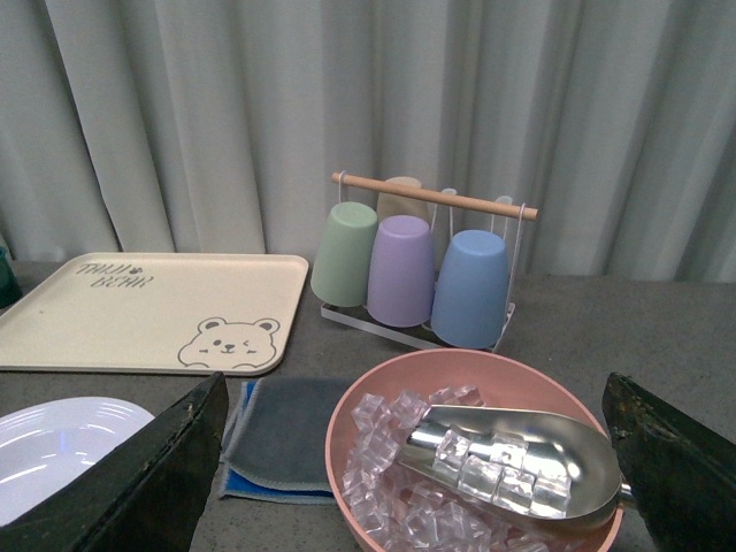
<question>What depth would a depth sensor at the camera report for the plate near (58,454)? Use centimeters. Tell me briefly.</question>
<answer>I'd estimate 41.2 centimetres.</answer>
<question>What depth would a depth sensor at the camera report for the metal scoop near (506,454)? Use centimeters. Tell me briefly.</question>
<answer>I'd estimate 32.1 centimetres.</answer>
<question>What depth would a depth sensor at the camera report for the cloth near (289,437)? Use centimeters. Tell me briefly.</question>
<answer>I'd estimate 42.9 centimetres.</answer>
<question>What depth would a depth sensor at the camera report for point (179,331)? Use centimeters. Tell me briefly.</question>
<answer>I'd estimate 58.7 centimetres.</answer>
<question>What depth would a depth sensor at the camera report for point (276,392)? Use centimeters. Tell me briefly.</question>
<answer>I'd estimate 47.4 centimetres.</answer>
